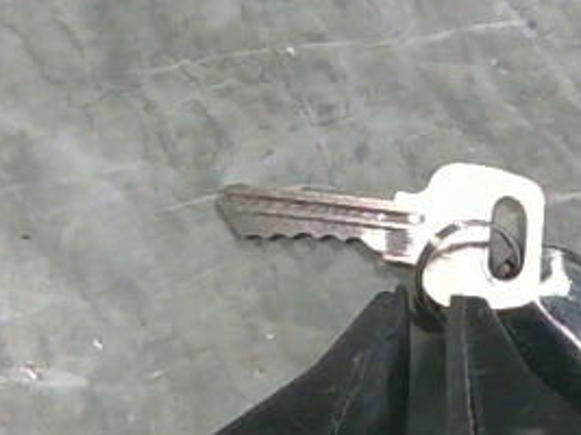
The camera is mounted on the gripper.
viewer distance to the point at (364,155) (m): 0.16
the point at (44,16) distance from viewpoint (m): 0.16
distance between the point at (294,103) and the point at (175,240) (m): 0.03
the point at (68,94) camera depth (m): 0.16
